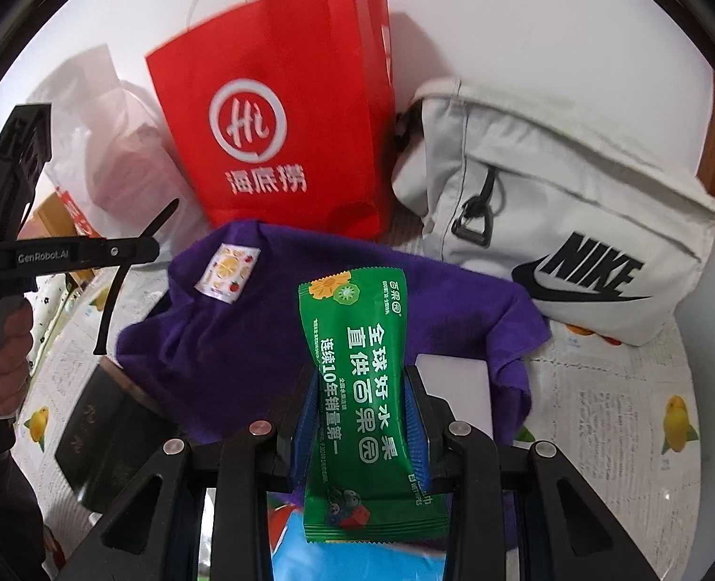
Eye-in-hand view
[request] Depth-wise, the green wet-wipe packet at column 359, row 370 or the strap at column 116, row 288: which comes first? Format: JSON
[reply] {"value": "green wet-wipe packet"}
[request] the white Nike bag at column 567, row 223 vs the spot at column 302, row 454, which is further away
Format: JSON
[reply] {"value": "white Nike bag at column 567, row 223"}
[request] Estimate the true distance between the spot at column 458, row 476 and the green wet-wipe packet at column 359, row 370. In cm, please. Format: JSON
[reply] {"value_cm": 5.8}
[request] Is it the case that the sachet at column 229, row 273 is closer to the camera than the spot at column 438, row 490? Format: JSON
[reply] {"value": false}
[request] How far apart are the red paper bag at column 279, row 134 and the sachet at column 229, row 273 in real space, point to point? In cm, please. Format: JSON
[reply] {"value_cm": 14.8}
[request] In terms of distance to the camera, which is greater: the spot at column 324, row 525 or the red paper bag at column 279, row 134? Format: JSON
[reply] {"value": "red paper bag at column 279, row 134"}
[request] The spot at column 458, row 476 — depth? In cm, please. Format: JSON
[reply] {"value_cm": 6.1}
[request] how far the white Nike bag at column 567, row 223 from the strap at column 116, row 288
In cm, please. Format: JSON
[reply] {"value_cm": 32.9}
